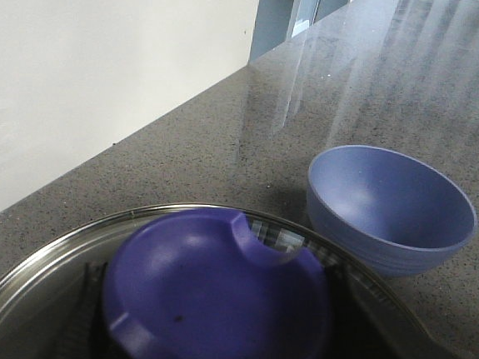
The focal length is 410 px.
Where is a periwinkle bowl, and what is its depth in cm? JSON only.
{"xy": [390, 209], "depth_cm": 42.2}
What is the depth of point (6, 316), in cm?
15.2
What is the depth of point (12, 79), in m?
0.338
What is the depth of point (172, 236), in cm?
13.1
